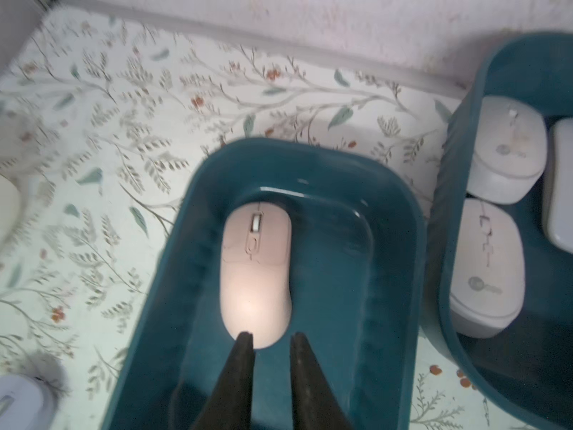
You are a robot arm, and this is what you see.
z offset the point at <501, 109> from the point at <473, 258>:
3.8 cm.
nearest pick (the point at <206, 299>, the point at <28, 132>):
The point at <206, 299>.
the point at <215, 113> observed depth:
27.7 cm.
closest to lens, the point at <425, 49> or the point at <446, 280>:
The point at <446, 280>.
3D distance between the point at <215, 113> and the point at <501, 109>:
28.0 cm.
